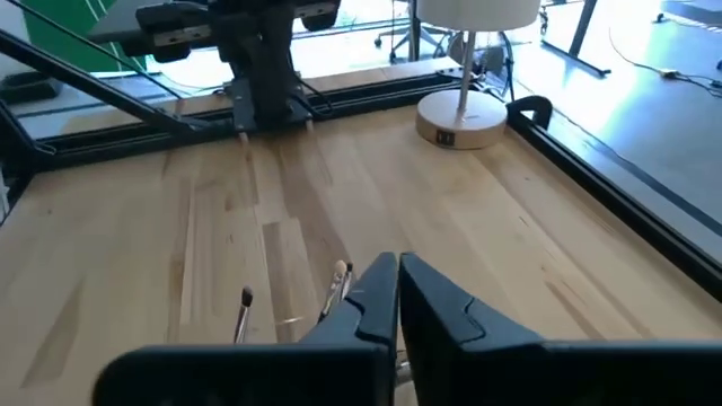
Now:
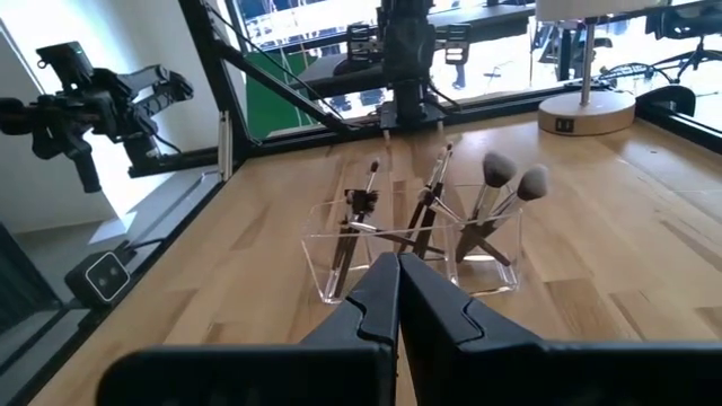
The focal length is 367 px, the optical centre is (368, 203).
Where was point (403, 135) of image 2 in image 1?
[264, 136]
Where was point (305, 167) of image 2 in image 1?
[133, 194]
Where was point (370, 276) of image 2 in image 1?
on the gripper
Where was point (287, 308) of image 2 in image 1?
out of view
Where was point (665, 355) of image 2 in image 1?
on the gripper
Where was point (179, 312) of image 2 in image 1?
out of view
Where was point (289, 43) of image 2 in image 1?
out of view
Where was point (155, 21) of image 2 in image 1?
out of view
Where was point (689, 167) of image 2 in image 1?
[559, 201]
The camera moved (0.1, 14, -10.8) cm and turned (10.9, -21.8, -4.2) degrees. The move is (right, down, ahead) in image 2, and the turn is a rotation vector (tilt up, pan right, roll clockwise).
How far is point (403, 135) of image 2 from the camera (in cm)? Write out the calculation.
In image 1: (264, 136)
Lens distortion: small
Without the rotation = (264, 136) rotated by (-10.9, 21.8, 4.2) degrees = (410, 206)
Parallax in y = 206 - 135 = 71 px
Pixels from centre = 206 - 203 = 3 px
Depth = (focal length * move down - pixels from centre * move ahead) / parallax = (367 * 14 - 3 * (-10.8)) / 71 = (5138 - (-32.4)) / 71 = 5170.4 / 71 = 72.8 cm
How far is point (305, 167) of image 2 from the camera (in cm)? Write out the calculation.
In image 1: (133, 194)
Lens distortion: small
Without the rotation = (133, 194) rotated by (-10.9, 21.8, 4.2) degrees = (295, 251)
Parallax in y = 251 - 167 = 84 px
Pixels from centre = 251 - 203 = 48 px
Depth = (focal length * move down - pixels from centre * move ahead) / parallax = (367 * 14 - 48 * (-10.8)) / 84 = (5138 - (-518.4)) / 84 = 5656.4 / 84 = 67.3 cm
